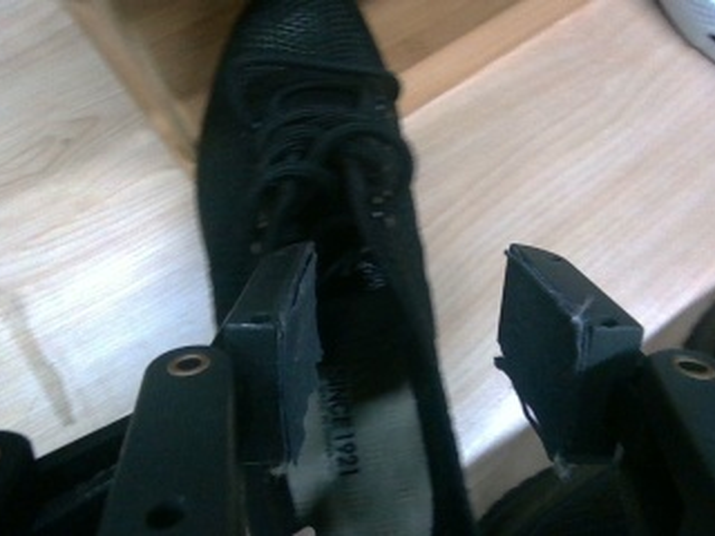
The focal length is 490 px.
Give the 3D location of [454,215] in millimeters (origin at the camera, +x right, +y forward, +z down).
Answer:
(52, 259, -28)

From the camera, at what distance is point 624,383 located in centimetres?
7.5

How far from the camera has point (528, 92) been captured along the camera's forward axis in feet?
0.935

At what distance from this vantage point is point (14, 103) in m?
0.273

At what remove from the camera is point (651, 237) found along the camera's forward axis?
0.258 m

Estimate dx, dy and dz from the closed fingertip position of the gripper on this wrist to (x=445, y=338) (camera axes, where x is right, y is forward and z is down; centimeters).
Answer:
(3.2, 12.4, 2.7)

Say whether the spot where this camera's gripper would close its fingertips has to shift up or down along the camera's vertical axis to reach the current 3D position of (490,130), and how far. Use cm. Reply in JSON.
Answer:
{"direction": "up", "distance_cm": 8.6}

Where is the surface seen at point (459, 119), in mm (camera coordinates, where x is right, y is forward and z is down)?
(59, 278, -85)

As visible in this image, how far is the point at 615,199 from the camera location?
265 millimetres

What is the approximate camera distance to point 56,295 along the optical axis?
239mm

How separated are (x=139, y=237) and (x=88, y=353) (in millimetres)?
61

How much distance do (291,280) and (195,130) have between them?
0.199m

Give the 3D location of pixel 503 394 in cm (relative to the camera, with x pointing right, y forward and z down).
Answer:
(7.0, 22.9, 6.0)

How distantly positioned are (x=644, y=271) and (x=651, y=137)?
8.5 centimetres

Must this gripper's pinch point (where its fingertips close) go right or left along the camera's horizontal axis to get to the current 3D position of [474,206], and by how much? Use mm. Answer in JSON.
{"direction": "right", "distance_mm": 52}

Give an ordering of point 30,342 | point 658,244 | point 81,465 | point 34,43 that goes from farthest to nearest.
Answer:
point 34,43
point 658,244
point 30,342
point 81,465

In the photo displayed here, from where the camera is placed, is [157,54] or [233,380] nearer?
[233,380]

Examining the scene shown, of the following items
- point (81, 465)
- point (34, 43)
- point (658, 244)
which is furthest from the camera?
point (34, 43)

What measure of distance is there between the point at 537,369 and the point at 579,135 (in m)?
0.232

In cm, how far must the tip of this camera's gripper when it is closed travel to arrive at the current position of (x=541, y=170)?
19.0

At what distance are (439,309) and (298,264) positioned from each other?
155mm

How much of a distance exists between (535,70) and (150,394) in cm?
29.6

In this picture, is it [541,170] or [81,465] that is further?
[541,170]

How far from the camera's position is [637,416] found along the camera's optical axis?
72mm

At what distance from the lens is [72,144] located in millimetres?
266

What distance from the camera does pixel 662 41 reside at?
11.88 inches

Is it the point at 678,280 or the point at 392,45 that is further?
the point at 392,45
